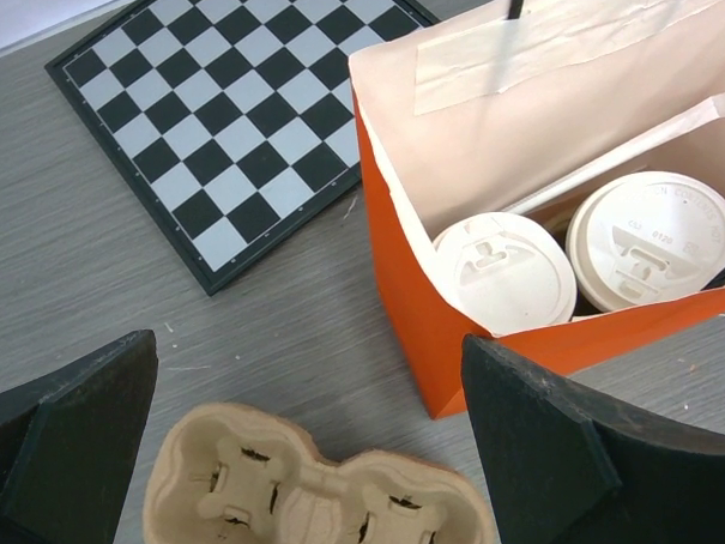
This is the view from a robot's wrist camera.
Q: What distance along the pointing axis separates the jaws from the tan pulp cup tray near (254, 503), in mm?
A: 31
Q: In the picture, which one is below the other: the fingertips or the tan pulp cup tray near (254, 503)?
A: The tan pulp cup tray near (254, 503).
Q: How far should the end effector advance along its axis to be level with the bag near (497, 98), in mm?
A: 124
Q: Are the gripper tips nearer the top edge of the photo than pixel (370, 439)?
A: Yes.
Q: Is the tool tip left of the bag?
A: Yes.
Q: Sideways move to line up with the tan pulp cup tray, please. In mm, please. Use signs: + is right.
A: -41
